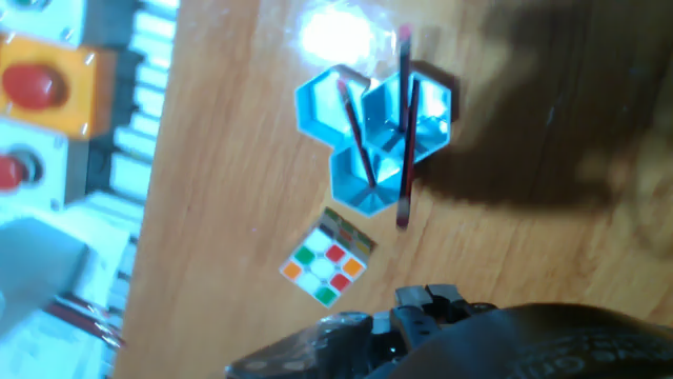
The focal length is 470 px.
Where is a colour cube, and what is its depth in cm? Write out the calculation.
Location: (326, 264)
Edge pixels: (305, 291), (354, 228)
Apparent span = sqrt((354 - 305)**2 + (291 - 228)**2) = 80 px
Physical span ~ 7.3 cm
Depth = focal length * physical span / apparent span = 470 * 7.3 / 80 = 42.9 cm
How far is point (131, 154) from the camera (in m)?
0.456
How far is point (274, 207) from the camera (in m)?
0.455
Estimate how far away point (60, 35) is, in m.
0.359
